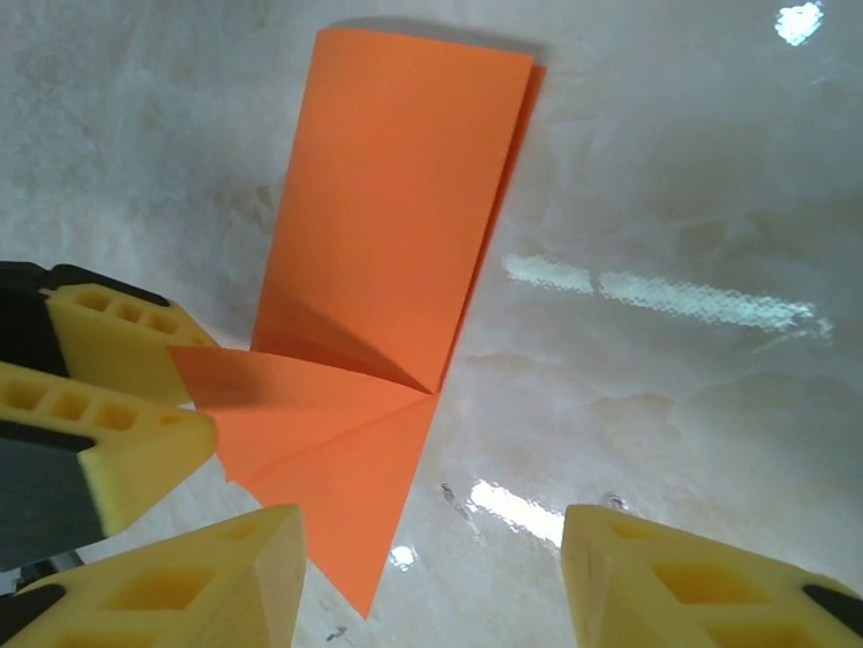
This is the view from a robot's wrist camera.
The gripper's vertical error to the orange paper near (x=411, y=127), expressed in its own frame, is 0.057 m up.
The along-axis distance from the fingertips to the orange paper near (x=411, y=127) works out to 0.107 m.
